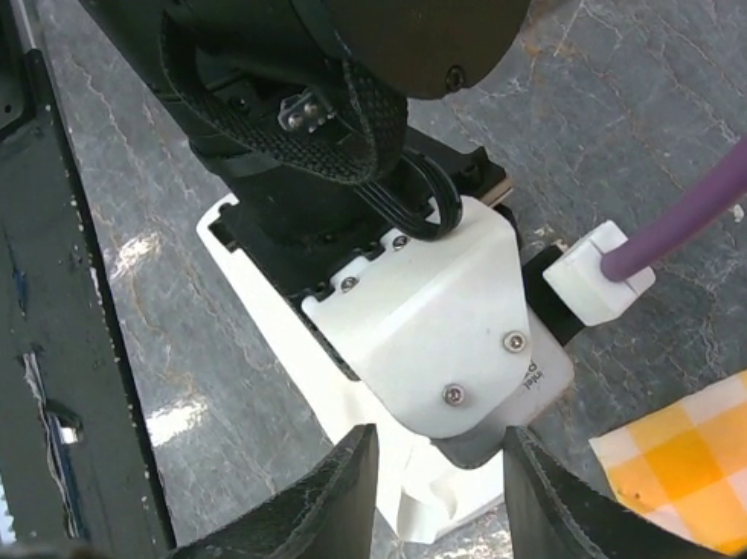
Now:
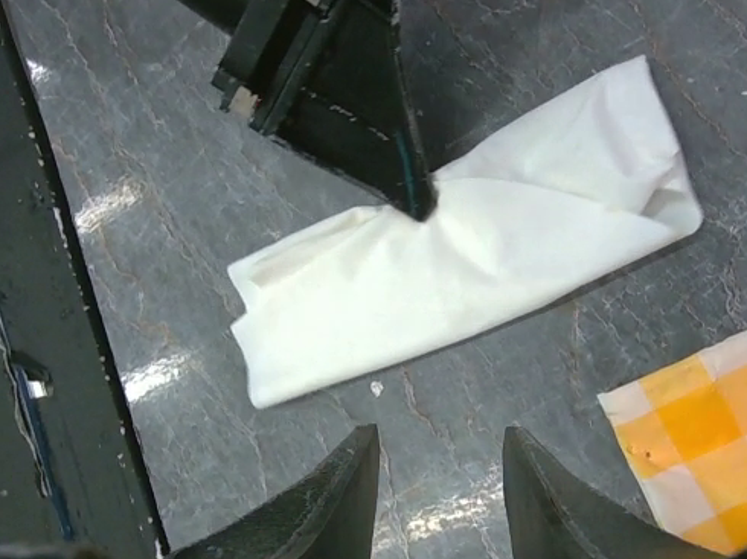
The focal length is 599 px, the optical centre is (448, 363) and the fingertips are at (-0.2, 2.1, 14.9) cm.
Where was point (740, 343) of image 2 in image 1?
[718, 391]
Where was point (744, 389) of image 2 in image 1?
[724, 433]
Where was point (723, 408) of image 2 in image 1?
[705, 452]
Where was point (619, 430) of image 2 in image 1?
[610, 472]
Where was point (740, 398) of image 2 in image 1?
[720, 442]
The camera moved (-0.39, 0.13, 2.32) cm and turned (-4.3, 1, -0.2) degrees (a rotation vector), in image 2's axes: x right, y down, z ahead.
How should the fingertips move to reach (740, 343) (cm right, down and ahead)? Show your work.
Match in image 1: (718, 391)
Lens distortion: small
Without the rotation = (718, 391) rotated by (4.3, -1, 0.2) degrees = (705, 347)
Disparity in x = 705 - 740 = -35 px
Pixels from centre = 705 - 448 = 257 px
Depth = (focal length · move right - pixels from centre · move ahead) / disparity = (599 · (-0.39) - 257 · 2.32) / (-35) = (-233.61 - 596.24) / (-35) = -829.85 / (-35) = 23.7 cm
Right of the camera = (x - centre x) · depth / focal length = (740 - 448) · 23.7 / 599 = 11.6 cm
Down from the camera = (y - centre y) · depth / focal length = (343 - 363) · 23.7 / 599 = -0.8 cm
Offset = (right, down, depth) - fingertips = (11.6, -0.8, 23.7) - (-0.2, 2.1, 14.9) = (11.8, -2.9, 8.8) cm
If I closed now, would that point be between the fingertips? no
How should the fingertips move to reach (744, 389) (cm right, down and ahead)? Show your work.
Match in image 1: (724, 433)
Lens distortion: small
Without the rotation = (724, 433) rotated by (4.3, -1, 0.2) degrees = (710, 388)
Disparity in x = 710 - 744 = -34 px
Pixels from centre = 710 - 448 = 262 px
Depth = (focal length · move right - pixels from centre · move ahead) / disparity = (599 · (-0.39) - 262 · 2.32) / (-34) = (-233.61 - 607.84) / (-34) = -841.45 / (-34) = 24.7 cm
Right of the camera = (x - centre x) · depth / focal length = (744 - 448) · 24.7 / 599 = 12.2 cm
Down from the camera = (y - centre y) · depth / focal length = (389 - 363) · 24.7 / 599 = 1.1 cm
Offset = (right, down, depth) - fingertips = (12.2, 1.1, 24.7) - (-0.2, 2.1, 14.9) = (12.4, -1.0, 9.8) cm
If I closed now, would that point be between the fingertips? no
